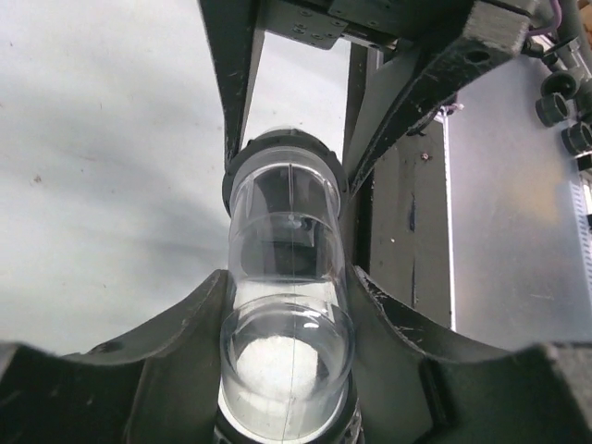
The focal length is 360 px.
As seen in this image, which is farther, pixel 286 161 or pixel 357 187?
pixel 357 187

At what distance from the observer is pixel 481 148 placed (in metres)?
0.538

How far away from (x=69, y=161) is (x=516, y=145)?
624 mm

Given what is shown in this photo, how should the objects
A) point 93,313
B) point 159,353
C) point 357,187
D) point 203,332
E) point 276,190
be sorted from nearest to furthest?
point 159,353
point 203,332
point 276,190
point 357,187
point 93,313

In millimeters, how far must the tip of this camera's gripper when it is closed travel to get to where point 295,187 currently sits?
35

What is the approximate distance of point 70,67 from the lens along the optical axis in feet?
0.902

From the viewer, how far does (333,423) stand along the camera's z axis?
12.1cm

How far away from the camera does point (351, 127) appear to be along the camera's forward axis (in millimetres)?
415

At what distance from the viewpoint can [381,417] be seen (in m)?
0.083

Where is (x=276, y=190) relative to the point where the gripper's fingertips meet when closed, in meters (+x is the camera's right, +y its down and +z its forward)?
(-0.009, -0.033, 0.005)

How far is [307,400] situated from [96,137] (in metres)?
0.254

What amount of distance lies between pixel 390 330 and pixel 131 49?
328 millimetres

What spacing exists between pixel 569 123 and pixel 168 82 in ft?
2.479

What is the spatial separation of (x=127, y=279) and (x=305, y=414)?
0.187m

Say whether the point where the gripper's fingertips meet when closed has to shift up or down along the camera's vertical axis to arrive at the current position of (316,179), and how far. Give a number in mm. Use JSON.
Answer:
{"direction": "up", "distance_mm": 38}

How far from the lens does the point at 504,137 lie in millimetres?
579

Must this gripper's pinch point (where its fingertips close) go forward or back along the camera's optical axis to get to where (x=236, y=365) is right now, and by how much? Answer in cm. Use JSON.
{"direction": "back", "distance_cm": 3.5}

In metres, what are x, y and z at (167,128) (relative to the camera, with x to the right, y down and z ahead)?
(-0.113, -0.082, 0.302)

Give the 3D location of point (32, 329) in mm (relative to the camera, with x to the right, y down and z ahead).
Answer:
(-166, 64, 219)

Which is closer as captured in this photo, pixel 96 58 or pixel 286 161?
pixel 286 161

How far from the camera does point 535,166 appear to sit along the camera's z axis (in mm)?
602

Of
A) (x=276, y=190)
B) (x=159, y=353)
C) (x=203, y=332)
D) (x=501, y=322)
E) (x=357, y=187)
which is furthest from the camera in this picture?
(x=501, y=322)

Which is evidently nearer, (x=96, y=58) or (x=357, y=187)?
(x=357, y=187)

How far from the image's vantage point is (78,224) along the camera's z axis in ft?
0.814

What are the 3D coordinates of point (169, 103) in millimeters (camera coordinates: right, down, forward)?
(-114, -106, 309)

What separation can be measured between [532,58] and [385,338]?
2.785ft

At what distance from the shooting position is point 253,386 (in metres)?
0.113
